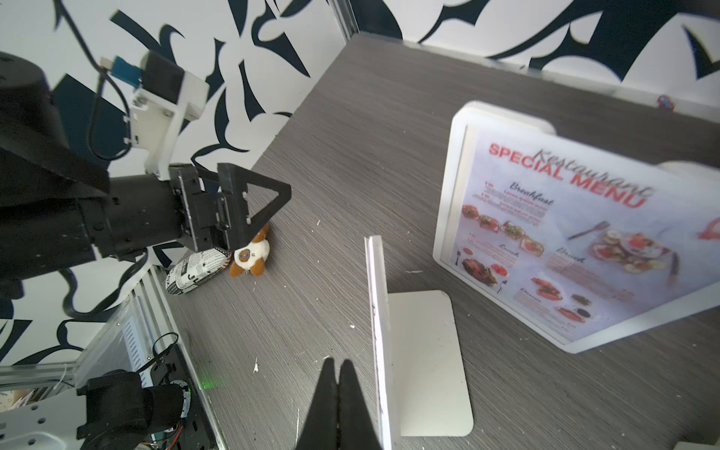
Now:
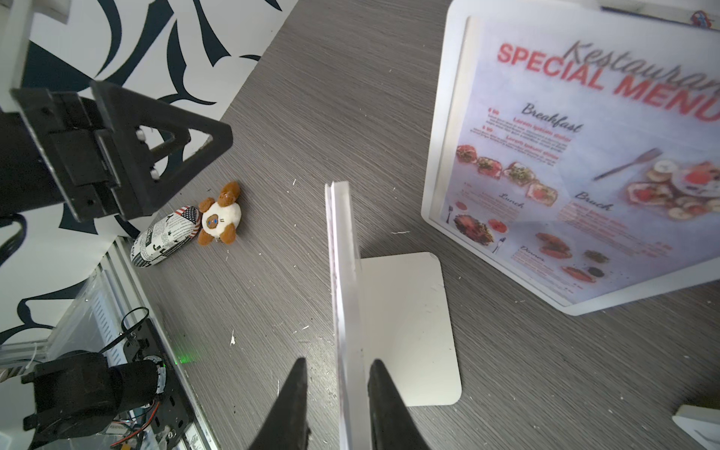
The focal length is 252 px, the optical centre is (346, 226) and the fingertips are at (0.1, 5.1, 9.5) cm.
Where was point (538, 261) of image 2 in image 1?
[536, 302]
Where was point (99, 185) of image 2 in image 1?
[212, 228]
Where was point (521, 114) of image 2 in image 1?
[509, 188]
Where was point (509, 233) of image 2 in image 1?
[510, 277]
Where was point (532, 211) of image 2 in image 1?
[526, 260]
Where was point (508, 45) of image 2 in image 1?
[496, 145]
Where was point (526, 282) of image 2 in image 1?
[528, 320]
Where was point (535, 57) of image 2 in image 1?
[515, 154]
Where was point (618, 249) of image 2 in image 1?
[596, 294]
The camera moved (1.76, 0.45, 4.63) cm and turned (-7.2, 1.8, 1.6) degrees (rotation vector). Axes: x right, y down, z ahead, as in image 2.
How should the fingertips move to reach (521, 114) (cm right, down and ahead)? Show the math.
Same point in image 1: (509, 188)
Lens distortion: small, but non-square pixels can throw off triangulation
Estimated depth: about 13.5 cm
Right of the camera: about 9.4 cm
Down from the camera: about -5.7 cm
From the fingertips = (right, down, depth) - fingertips = (9.4, -5.7, 13.5) - (0.1, 5.1, 9.5) = (9.3, -10.8, 4.0) cm
If I closed now, would that point be between the fingertips? no
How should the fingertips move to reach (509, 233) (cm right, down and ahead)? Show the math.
Same point in image 1: (510, 277)
Lens distortion: small
Corrected for the turn = (510, 277) rotated by (7.2, -1.8, -1.6) degrees = (497, 240)
Disparity in x = 497 - 509 = -12 px
Pixels from centre = 497 - 346 = 151 px
Depth = (focal length * move right - pixels from centre * move ahead) / disparity = (252 * 1.76 - 151 * 4.63) / (-12) = (443.52 - 699.13) / (-12) = -255.61 / (-12) = 21.3 cm
Right of the camera = (x - centre x) * depth / focal length = (509 - 346) * 21.3 / 252 = 13.8 cm
Down from the camera = (y - centre y) * depth / focal length = (233 - 226) * 21.3 / 252 = 0.6 cm
From the fingertips = (right, down, depth) - fingertips = (13.8, 0.6, 21.3) - (0.1, 5.1, 9.5) = (13.7, -4.5, 11.8) cm
If I closed now, would that point be between the fingertips? no
